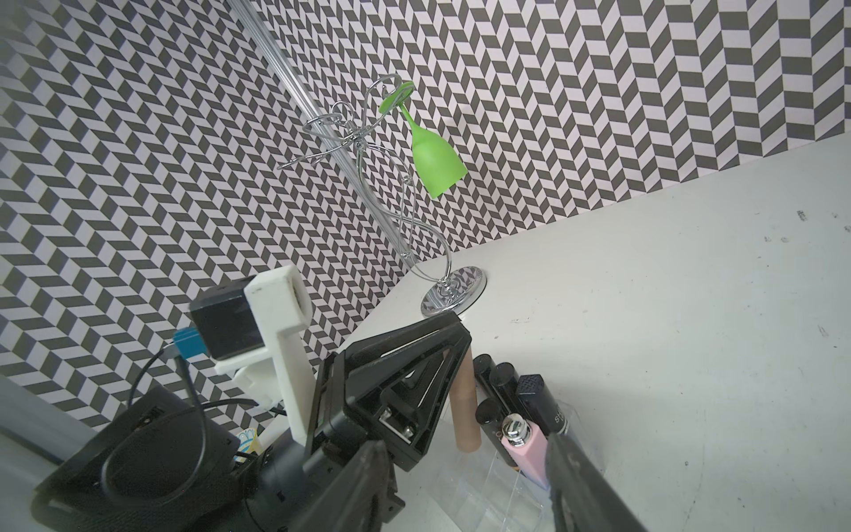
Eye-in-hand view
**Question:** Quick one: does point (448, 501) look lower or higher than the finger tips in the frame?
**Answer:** lower

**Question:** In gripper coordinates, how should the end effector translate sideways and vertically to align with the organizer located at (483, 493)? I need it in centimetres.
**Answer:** right 2.8 cm and down 18.5 cm

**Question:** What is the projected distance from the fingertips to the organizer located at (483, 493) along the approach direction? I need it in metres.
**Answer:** ~0.092 m

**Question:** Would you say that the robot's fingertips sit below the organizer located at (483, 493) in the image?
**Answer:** no

